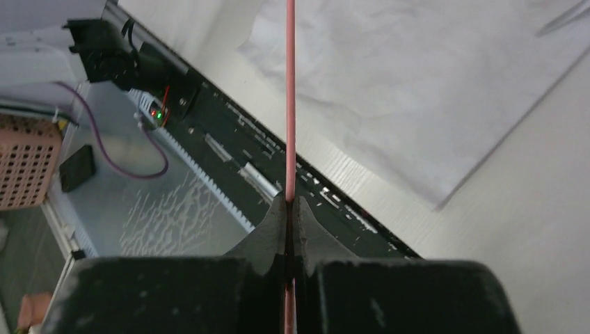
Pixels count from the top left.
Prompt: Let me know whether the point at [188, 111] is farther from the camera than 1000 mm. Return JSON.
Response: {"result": false}

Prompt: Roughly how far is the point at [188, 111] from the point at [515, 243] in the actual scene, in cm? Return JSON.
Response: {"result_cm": 47.6}

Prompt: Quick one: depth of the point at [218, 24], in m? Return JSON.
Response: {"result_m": 0.483}

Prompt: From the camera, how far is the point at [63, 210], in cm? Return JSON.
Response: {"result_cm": 76.1}

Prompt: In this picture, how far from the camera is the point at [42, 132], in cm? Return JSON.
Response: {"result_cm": 74.1}

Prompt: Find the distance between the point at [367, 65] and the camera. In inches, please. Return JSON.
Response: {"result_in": 13.5}

